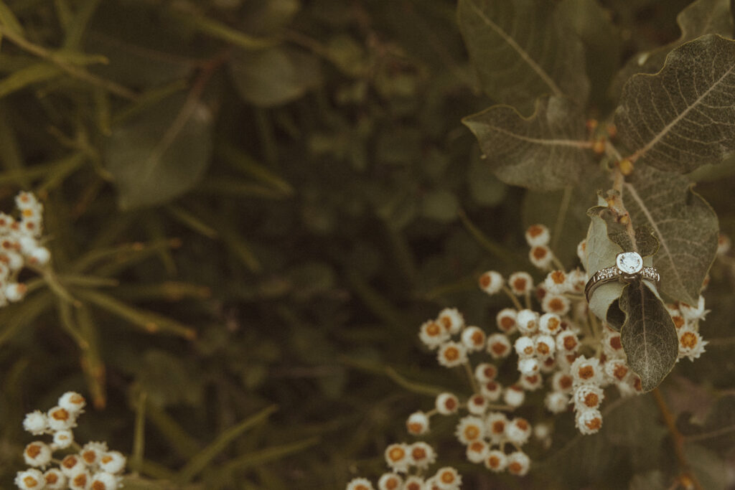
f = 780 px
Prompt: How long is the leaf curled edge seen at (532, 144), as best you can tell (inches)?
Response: About 1.5 inches

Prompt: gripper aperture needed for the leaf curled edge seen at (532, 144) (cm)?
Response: About 2.6 centimeters

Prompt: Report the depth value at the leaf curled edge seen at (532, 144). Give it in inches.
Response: About 8.7 inches

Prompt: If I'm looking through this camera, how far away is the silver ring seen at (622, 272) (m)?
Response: About 0.184 meters

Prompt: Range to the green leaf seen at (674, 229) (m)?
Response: About 0.214 meters

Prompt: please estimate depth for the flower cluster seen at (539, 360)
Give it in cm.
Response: About 21.9 centimeters

